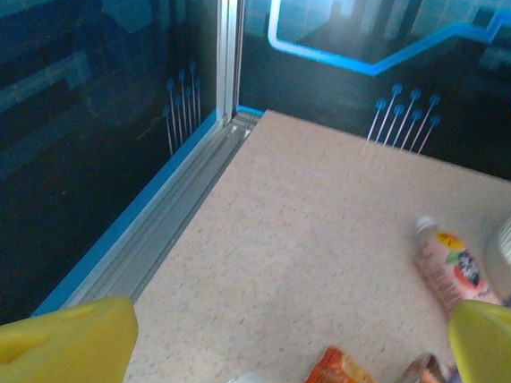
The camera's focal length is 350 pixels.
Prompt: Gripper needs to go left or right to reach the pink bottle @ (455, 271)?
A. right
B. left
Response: A

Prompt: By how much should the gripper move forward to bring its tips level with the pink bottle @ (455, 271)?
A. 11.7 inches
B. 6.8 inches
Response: A

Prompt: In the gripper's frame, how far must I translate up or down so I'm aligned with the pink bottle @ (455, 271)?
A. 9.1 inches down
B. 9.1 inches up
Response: A

